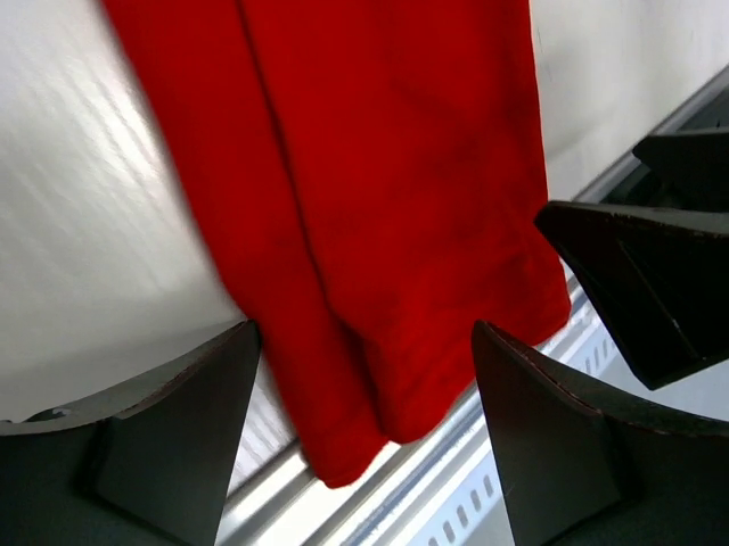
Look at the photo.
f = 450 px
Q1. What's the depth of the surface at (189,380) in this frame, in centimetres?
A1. 9.7

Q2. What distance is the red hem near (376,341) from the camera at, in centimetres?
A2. 17.3

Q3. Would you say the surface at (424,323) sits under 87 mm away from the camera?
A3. No

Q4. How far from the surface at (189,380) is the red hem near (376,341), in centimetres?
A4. 8.8

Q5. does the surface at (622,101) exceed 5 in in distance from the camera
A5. Yes

